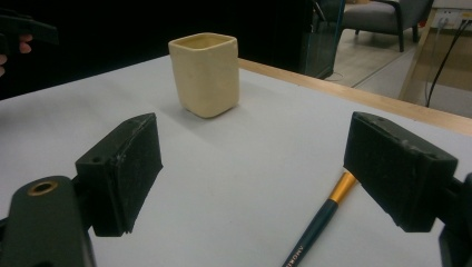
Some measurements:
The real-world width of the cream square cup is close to 10.1 centimeters.
